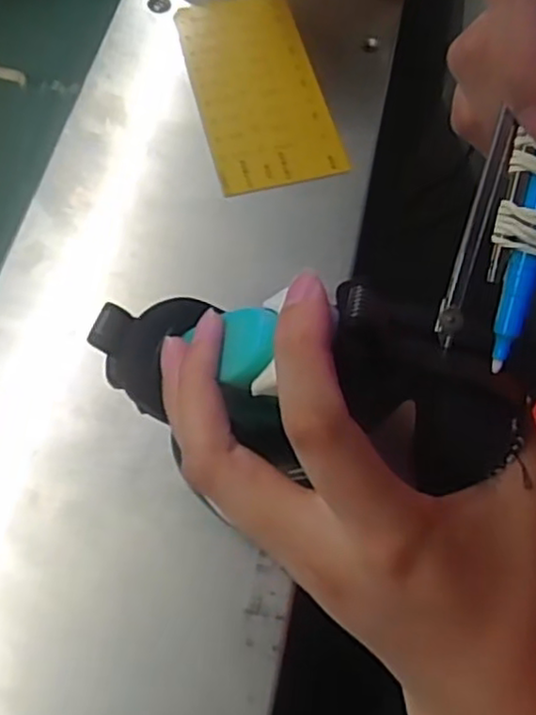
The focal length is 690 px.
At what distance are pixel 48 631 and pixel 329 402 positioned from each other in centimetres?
29.5

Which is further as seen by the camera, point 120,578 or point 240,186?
point 240,186

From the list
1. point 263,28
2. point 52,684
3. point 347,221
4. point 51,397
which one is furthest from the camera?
point 263,28

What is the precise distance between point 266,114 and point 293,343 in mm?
388

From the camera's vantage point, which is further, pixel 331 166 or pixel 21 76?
pixel 21 76

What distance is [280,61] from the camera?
53.4 cm

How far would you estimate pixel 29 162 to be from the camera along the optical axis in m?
0.557

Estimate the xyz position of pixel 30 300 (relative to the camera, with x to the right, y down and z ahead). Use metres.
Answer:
(-0.156, -0.039, 0.463)

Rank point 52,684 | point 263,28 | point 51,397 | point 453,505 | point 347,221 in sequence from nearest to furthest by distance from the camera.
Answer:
point 453,505 < point 52,684 < point 51,397 < point 347,221 < point 263,28

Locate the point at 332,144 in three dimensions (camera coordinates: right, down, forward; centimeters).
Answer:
(4.9, -16.3, 50.7)

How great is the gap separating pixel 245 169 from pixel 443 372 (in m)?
0.337

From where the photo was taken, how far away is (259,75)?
528mm

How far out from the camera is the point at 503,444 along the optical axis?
220 mm

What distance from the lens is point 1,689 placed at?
1.284 ft

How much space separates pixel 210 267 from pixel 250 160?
0.306ft

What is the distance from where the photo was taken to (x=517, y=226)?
18.6cm

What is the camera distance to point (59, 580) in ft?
1.336

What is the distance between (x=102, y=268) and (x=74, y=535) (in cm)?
17.2

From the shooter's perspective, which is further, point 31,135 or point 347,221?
point 31,135

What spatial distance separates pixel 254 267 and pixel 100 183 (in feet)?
0.430

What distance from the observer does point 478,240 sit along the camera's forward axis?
7.62 inches

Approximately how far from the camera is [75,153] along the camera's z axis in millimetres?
504

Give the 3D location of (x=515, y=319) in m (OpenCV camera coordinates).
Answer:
(0.072, -0.011, 0.194)
